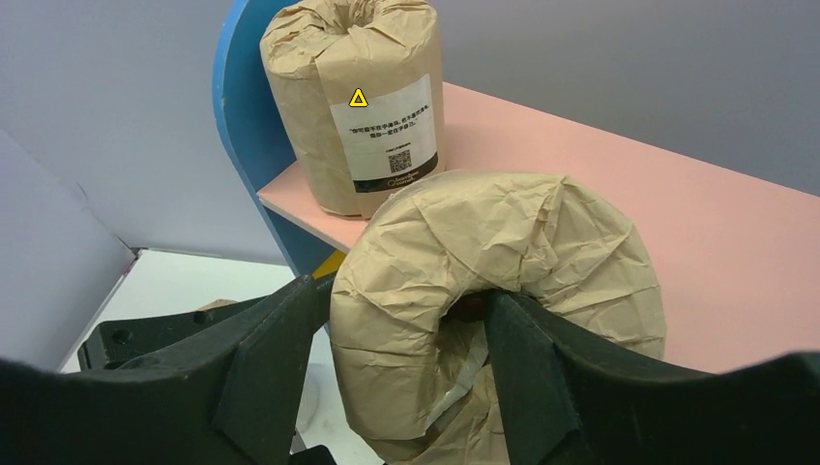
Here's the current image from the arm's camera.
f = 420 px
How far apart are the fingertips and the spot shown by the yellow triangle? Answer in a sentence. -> The spot shown by the yellow triangle lies roughly 0.117 metres from the fingertips.
